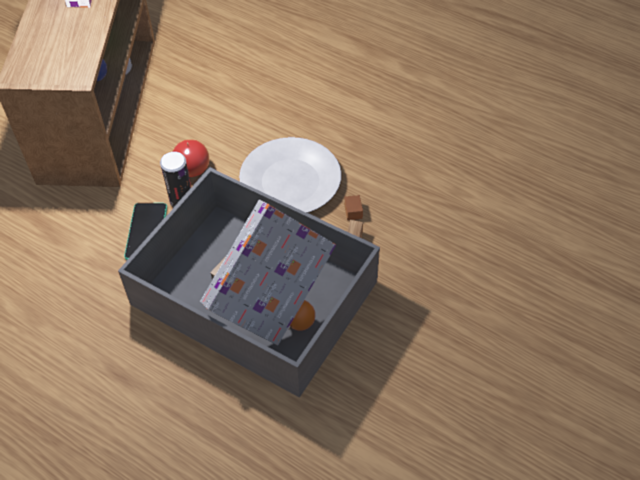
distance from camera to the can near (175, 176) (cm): 177
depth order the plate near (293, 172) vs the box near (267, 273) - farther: plate
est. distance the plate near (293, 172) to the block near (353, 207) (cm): 18
